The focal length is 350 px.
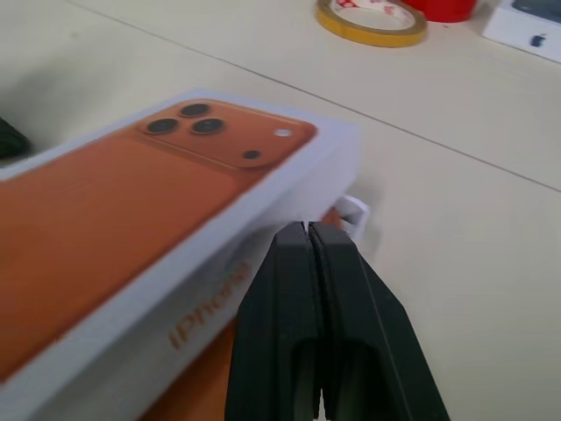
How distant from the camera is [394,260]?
0.152 m

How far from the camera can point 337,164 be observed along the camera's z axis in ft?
0.416

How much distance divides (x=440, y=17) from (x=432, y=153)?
0.240m

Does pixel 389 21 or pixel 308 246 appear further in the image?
pixel 389 21

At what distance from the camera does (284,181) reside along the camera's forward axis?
0.107 m

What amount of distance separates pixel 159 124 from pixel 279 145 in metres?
0.057

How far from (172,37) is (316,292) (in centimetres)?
27.9

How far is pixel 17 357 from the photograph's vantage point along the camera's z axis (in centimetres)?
6.8

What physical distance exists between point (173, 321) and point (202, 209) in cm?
3.2

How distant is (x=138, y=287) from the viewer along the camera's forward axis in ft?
0.262

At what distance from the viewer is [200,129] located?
142 millimetres

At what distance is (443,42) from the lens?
12.73 inches

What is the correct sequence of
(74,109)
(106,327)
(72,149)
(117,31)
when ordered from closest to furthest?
(106,327), (72,149), (74,109), (117,31)

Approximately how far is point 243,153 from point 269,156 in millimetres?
11

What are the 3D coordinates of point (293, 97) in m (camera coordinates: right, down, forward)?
(0.012, -0.077, 0.236)

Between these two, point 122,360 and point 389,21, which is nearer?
point 122,360

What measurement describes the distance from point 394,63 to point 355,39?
50 mm

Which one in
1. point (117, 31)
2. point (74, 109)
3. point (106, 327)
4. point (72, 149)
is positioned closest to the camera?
point (106, 327)

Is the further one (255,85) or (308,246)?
(255,85)

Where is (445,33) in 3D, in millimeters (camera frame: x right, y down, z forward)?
(168, -175, 339)

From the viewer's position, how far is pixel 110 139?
140mm

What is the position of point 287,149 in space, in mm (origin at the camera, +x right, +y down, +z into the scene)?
(4, -21, 122)

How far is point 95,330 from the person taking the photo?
7.3cm
